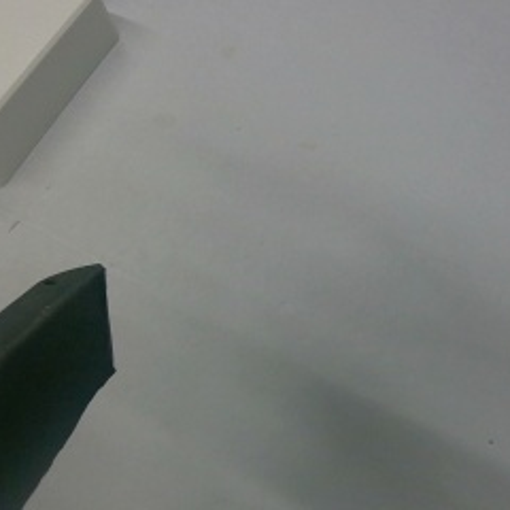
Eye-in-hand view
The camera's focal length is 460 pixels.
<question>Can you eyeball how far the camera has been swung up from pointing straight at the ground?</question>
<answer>22°</answer>
